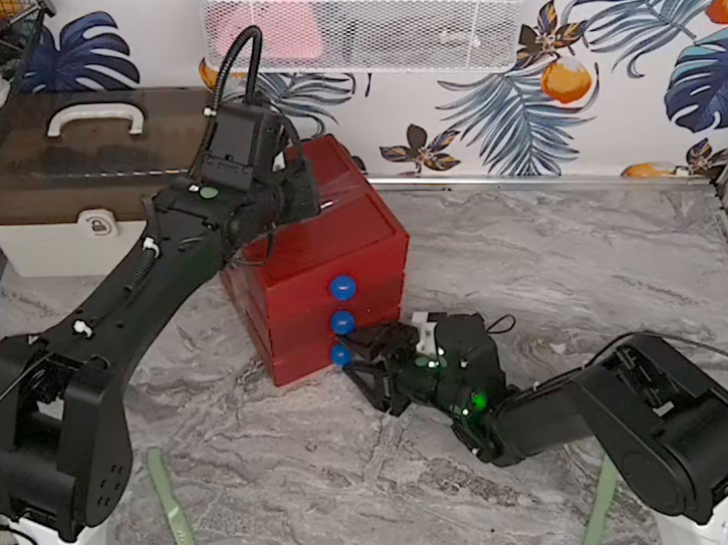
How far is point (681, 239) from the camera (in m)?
1.18
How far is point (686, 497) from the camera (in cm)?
54.3
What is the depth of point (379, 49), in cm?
91.5
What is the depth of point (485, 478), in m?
0.93
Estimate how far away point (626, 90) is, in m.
1.13
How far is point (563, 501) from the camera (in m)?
0.91
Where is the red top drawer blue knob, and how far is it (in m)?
(349, 280), 0.871 m
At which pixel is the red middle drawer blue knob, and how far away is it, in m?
(352, 312), 0.927 m
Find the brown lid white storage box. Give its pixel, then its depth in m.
(71, 184), 0.989 m
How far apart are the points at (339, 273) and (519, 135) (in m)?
0.51
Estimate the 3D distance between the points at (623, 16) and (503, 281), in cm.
40.5
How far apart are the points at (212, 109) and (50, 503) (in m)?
0.37
